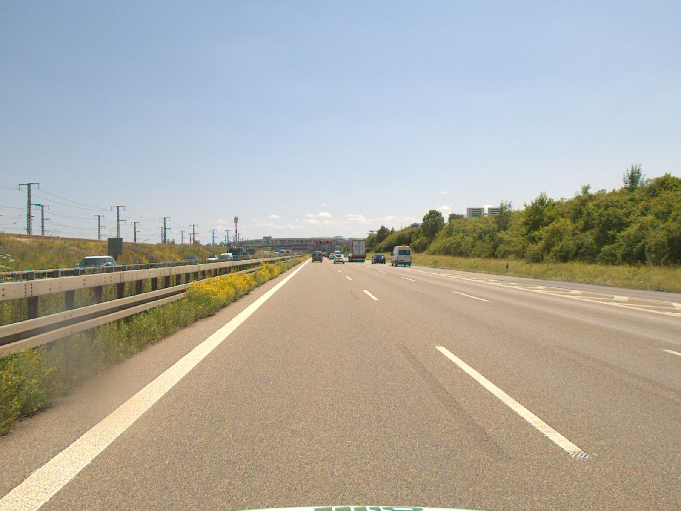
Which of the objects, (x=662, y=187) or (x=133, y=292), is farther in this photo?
(x=662, y=187)

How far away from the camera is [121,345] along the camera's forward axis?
986 centimetres

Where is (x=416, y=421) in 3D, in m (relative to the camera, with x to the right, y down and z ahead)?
(0.68, 1.44, 6.26)

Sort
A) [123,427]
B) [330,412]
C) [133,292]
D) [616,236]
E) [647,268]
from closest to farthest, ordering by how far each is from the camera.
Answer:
[123,427], [330,412], [133,292], [647,268], [616,236]

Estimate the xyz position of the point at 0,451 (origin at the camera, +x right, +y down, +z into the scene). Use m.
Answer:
(-2.56, 1.41, 5.15)

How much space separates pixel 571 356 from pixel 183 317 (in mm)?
7669

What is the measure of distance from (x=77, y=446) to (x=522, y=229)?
76.9 meters

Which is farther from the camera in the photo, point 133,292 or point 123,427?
point 133,292

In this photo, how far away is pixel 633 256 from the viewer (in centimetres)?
4713

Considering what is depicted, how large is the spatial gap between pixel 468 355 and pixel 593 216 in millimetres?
53682

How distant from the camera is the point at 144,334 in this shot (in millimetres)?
11214

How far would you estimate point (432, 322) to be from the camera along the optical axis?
15174 millimetres

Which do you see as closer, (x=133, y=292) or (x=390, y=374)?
(x=390, y=374)

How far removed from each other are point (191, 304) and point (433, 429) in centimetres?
943

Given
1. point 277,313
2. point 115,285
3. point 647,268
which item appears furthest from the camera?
point 647,268

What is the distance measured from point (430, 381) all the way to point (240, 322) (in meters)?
7.24

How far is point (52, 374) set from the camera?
259 inches

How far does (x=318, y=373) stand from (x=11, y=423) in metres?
3.83

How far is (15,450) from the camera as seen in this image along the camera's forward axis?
17.0 ft

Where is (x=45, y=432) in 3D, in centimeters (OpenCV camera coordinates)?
(-246, 141, 570)

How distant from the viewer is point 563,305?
20382mm

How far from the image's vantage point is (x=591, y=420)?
20.8 ft

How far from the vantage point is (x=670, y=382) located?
27.3ft
